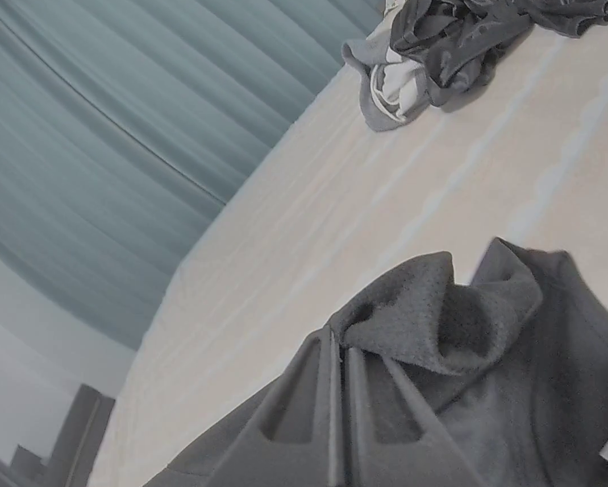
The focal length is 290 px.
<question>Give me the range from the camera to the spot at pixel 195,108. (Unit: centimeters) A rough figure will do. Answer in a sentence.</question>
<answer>Relative to the camera, the spot at pixel 195,108 sits at a depth of 140 centimeters.</answer>
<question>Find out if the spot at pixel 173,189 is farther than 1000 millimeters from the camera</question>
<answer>Yes.</answer>
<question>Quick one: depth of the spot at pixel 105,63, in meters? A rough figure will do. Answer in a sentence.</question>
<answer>The spot at pixel 105,63 is at a depth of 1.23 meters.</answer>
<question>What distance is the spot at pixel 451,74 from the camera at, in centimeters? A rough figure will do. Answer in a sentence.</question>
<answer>Seen from the camera, the spot at pixel 451,74 lies at a depth of 23 centimeters.</answer>
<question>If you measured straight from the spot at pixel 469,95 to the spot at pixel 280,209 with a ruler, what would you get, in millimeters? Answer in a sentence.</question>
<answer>The direct distance between the spot at pixel 469,95 and the spot at pixel 280,209 works out to 392 millimeters.</answer>
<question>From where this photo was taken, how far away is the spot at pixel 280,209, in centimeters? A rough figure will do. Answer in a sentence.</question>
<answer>Looking through the camera, the spot at pixel 280,209 is about 56 centimeters away.</answer>
